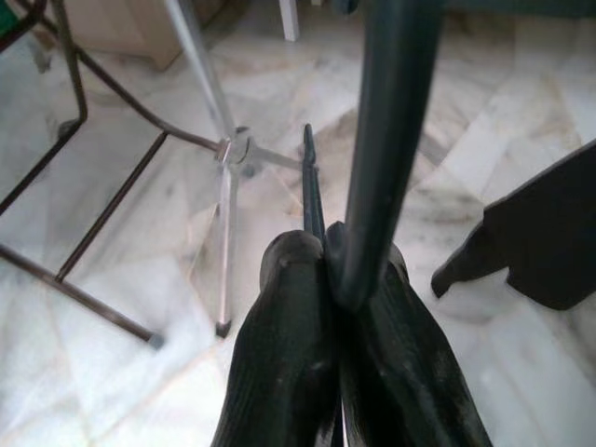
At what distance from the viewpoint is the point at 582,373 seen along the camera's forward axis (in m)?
0.61

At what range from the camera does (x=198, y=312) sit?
0.74 meters

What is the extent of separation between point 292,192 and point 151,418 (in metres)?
0.53

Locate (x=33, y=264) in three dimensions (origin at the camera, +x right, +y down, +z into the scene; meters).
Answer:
(-0.485, 0.075, 0.665)

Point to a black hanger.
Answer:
[387, 122]

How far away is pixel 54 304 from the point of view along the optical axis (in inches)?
30.95

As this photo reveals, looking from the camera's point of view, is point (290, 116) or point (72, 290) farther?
point (290, 116)

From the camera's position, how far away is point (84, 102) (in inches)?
33.35

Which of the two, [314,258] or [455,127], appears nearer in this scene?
[314,258]

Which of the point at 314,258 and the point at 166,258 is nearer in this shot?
the point at 314,258

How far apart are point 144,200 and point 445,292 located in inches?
27.56

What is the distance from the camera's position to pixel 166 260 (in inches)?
31.81

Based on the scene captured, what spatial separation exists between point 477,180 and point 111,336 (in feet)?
2.75

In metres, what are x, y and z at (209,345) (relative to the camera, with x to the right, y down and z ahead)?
(-0.178, 0.230, 0.702)

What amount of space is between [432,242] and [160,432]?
615mm

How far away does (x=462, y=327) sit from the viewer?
67.2 centimetres

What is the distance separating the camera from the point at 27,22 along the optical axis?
615mm

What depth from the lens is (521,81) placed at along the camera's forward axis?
38.33 inches
